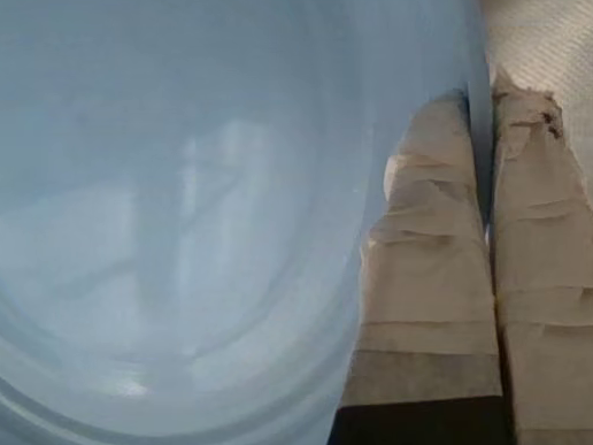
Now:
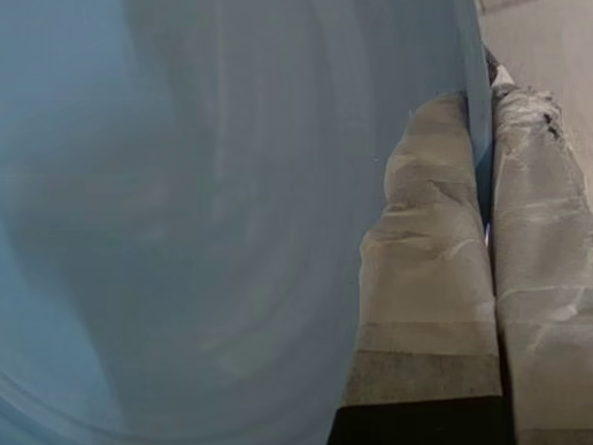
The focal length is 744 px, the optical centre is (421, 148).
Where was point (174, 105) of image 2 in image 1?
out of view
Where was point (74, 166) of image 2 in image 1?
out of view
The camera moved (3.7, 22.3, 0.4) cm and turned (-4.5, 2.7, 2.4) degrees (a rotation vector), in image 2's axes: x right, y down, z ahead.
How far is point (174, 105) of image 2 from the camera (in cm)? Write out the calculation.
In image 1: out of view, so can't triangulate
Depth ≈ 17.7 cm
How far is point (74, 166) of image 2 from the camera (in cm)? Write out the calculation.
In image 1: out of view, so can't triangulate
Depth ≈ 18.4 cm
